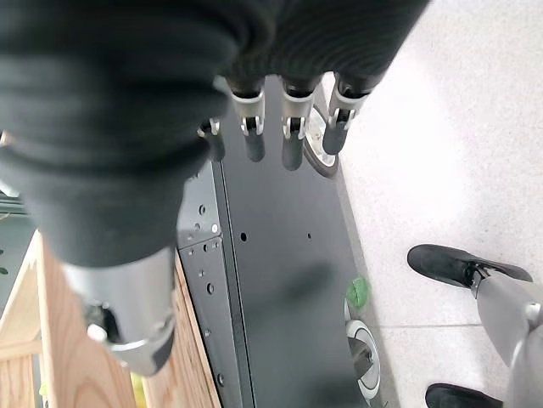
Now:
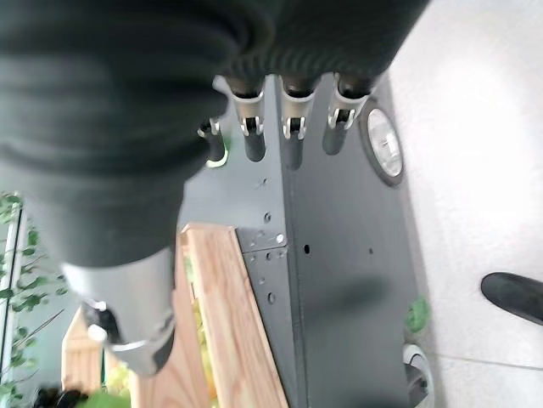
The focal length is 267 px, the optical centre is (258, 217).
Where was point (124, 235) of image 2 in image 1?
on the gripper
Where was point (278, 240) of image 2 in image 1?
[213, 231]
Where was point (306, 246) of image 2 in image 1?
[243, 233]
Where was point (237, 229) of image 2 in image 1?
hidden
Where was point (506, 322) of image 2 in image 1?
[432, 288]
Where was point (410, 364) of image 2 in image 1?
[354, 337]
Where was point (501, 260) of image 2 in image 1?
[422, 234]
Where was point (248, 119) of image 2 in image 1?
on the gripper
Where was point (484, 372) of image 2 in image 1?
[418, 336]
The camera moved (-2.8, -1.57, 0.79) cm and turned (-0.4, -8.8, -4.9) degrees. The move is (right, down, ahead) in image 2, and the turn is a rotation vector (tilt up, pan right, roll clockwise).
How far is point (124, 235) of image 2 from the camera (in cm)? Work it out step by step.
Same point in image 1: it moves with the camera, so can't triangulate
Estimated depth ≈ 6.2 cm
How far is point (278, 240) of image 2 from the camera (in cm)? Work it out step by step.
Same point in image 1: (213, 231)
Lens distortion: small
Without the rotation = (213, 231) rotated by (0.4, 8.8, 4.9) degrees = (253, 227)
Shift in x = 253 − 278 = -25 px
Pixels from centre = 253 − 258 = -5 px
Depth = (focal length × move right − pixels from centre × move ahead) / shift = (267 × (-2.8) − (-5) × 0.79) / (-25) = (-747.6 − (-3.95)) / (-25) = -743.65 / (-25) = 29.7 cm
